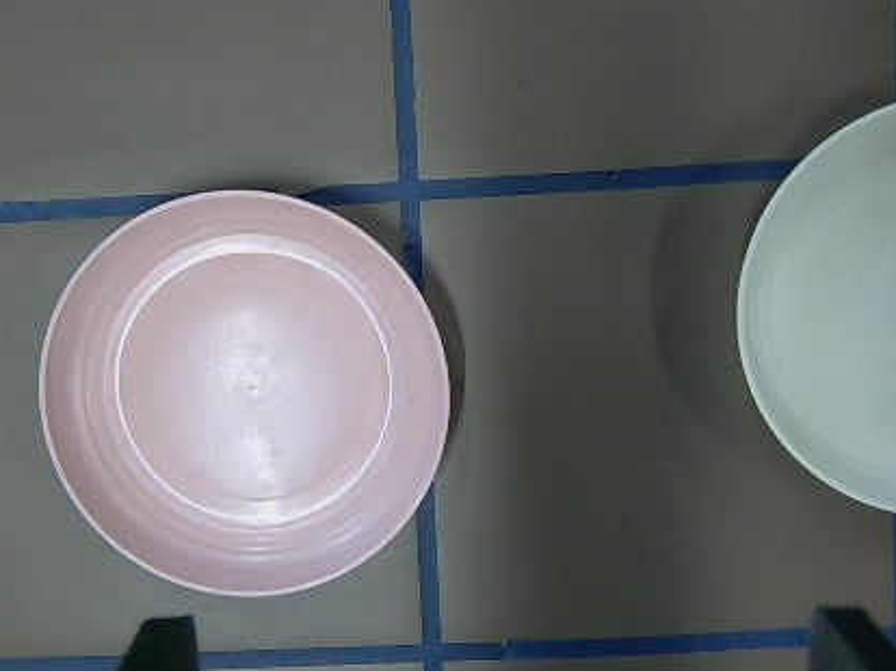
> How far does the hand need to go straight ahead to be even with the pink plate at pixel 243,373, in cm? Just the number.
34.9
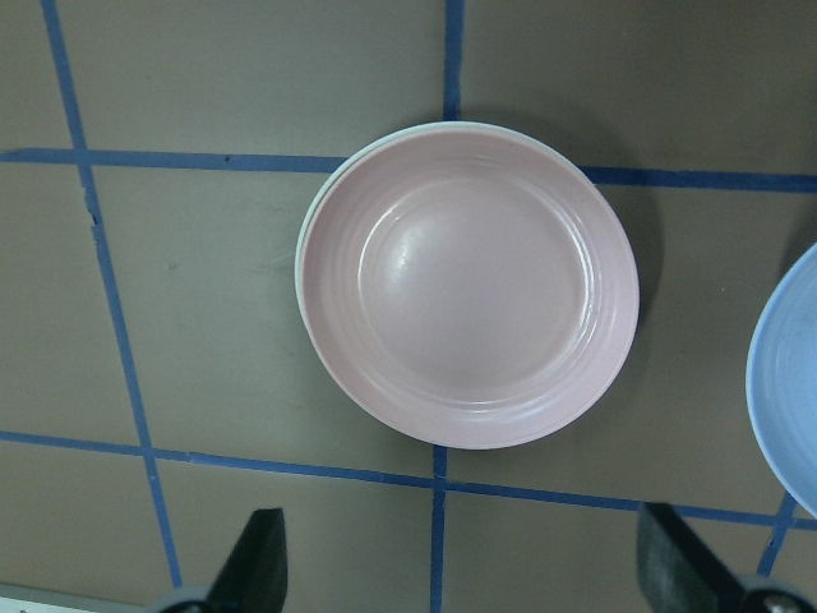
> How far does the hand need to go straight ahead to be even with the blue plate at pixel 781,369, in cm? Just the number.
20.3
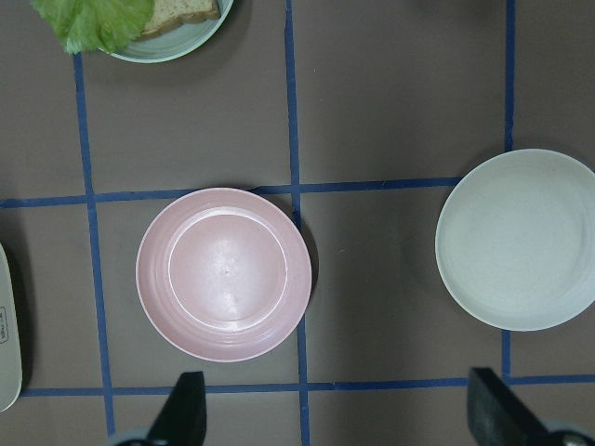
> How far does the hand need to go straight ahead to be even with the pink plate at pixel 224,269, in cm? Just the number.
35.0
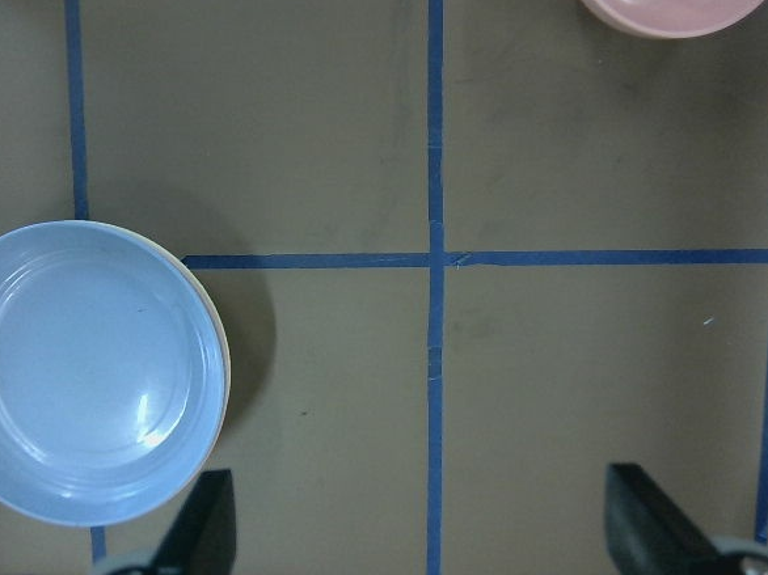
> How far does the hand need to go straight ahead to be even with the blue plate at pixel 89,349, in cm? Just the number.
26.4
